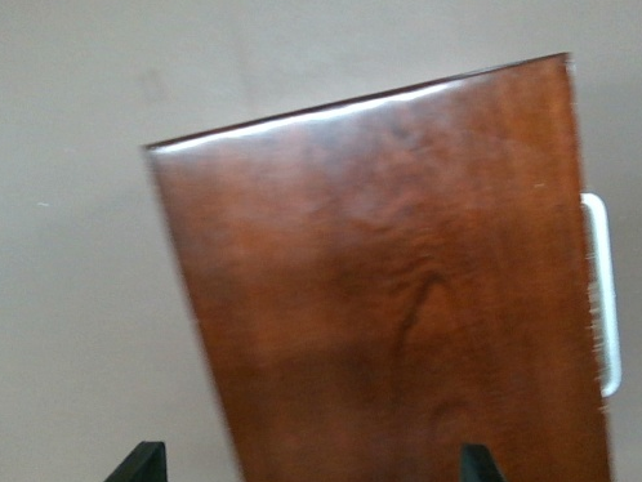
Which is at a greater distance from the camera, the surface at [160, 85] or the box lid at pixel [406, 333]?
the surface at [160, 85]

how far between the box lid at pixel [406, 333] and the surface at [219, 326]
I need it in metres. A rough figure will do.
about 0.12 m

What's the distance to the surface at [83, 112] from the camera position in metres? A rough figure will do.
about 0.52 m

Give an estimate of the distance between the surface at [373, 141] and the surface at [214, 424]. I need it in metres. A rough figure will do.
about 0.41 m

